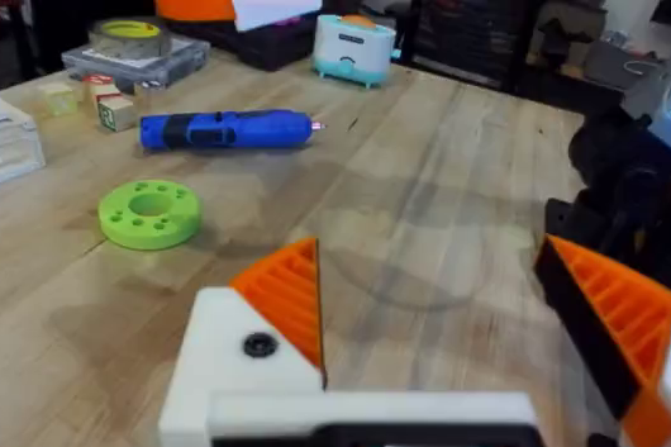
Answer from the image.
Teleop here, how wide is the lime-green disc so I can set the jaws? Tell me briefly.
Approximately 8.6 cm.
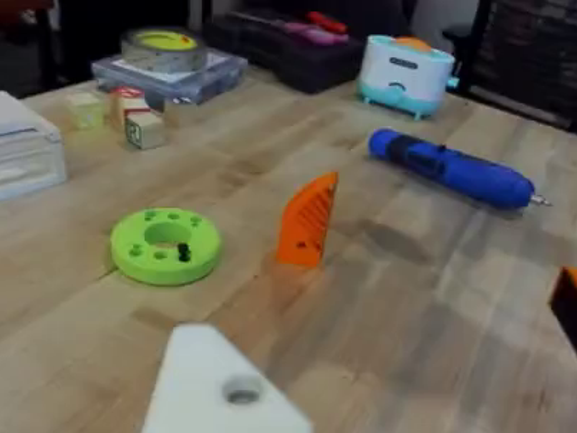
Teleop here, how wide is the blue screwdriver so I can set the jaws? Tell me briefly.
Approximately 3.9 cm.
